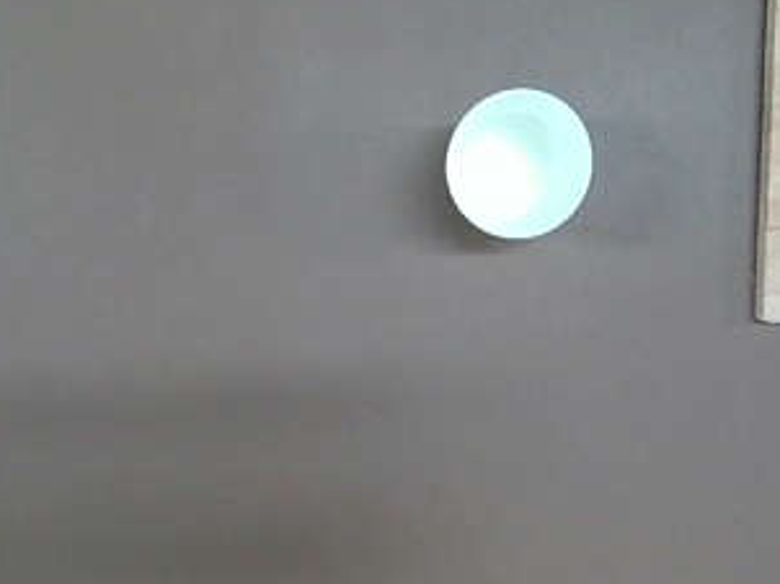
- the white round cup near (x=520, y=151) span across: 77 mm.
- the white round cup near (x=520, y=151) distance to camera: 559 mm.
